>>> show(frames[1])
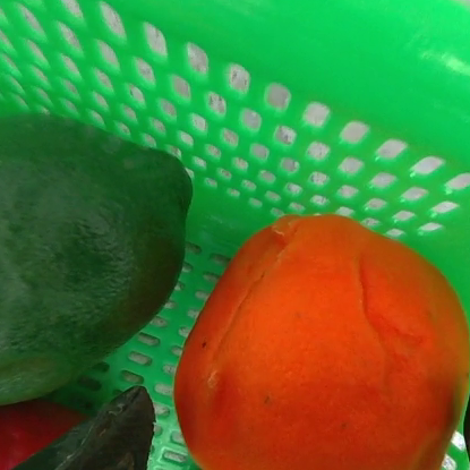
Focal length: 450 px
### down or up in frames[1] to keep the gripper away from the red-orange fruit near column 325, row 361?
Down

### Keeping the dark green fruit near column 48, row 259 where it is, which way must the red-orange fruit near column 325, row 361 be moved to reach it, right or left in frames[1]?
Left

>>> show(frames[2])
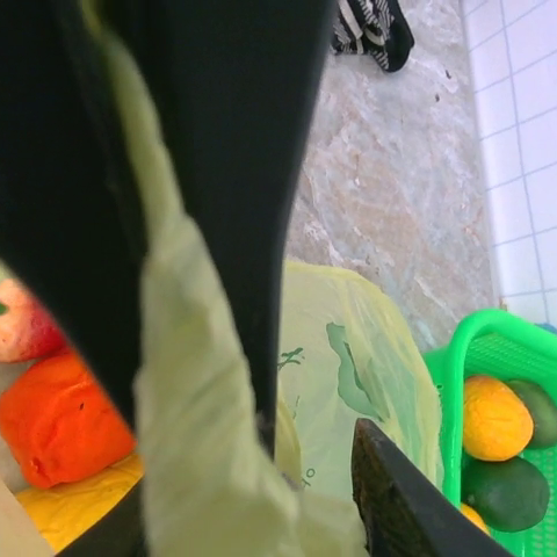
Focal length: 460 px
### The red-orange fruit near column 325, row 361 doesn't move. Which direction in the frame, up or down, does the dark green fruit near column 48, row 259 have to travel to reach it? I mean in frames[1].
Down

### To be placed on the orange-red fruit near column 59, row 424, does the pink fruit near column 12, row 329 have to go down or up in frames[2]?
Down

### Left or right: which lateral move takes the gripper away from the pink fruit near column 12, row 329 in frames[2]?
Right

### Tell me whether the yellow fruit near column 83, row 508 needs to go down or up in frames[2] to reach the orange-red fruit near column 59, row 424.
Up

